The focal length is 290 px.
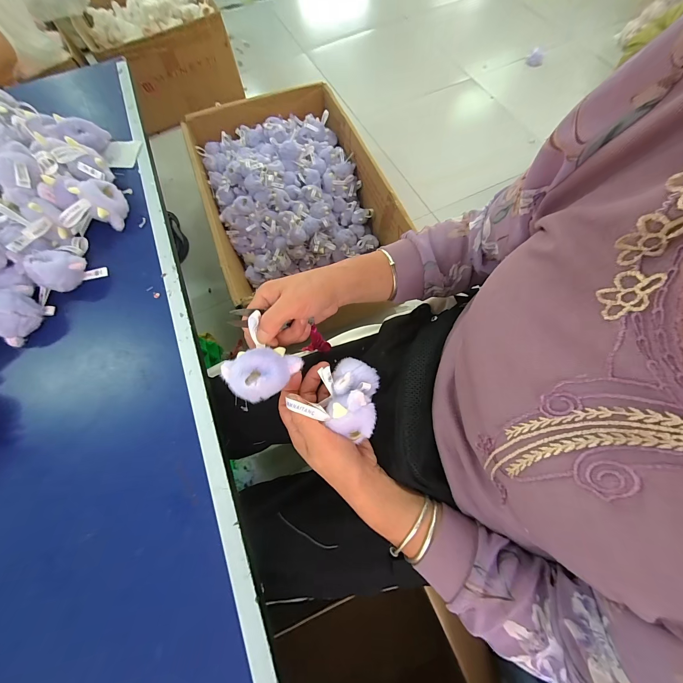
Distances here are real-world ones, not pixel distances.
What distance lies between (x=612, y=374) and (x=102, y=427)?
47.0 centimetres

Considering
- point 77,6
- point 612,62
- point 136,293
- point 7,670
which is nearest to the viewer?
point 7,670

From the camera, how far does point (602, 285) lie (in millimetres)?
178

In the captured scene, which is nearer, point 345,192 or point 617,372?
point 617,372

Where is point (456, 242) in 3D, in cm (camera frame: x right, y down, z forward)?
(14.6, -12.6, 36.8)

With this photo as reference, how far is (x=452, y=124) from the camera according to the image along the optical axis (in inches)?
55.39

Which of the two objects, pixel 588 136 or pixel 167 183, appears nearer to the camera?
pixel 588 136

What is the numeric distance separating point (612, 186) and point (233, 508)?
400 millimetres

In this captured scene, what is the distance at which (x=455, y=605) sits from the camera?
267 millimetres

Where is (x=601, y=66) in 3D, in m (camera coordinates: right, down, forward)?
(1.201, -1.270, 1.343)

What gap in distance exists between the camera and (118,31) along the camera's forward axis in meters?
1.123

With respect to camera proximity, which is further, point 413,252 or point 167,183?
point 167,183

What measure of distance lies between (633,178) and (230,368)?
1.105ft

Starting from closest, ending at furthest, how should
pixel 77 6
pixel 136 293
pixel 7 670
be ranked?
pixel 7 670 → pixel 136 293 → pixel 77 6

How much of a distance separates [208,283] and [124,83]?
556mm

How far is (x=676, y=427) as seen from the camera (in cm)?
14.8

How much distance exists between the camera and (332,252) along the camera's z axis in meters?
0.918

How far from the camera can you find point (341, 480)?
285 mm

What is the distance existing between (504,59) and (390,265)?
1.694 metres

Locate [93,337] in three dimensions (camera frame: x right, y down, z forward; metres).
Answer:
(-0.315, -0.004, 0.368)

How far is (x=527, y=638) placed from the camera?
0.795 ft

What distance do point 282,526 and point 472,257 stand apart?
0.417 meters

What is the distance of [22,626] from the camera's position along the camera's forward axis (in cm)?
26.0
